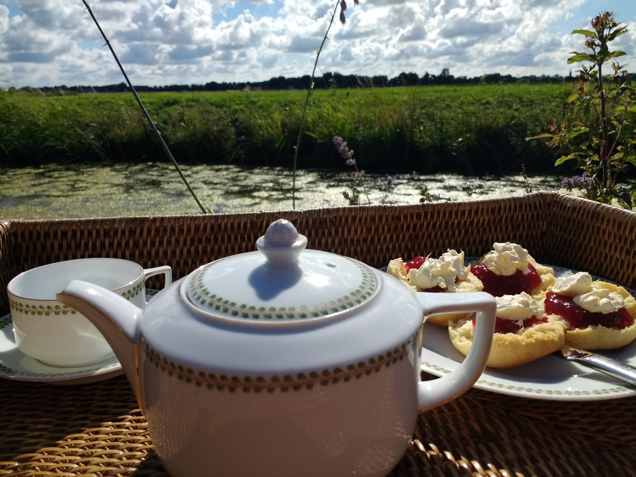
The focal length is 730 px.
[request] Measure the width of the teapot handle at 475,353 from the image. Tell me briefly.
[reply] Maybe 37 mm.
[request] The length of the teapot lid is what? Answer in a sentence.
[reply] It's about 92 mm long.
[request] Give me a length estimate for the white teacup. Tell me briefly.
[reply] About 102 mm, I think.
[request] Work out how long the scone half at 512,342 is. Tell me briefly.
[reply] Roughly 69 mm.
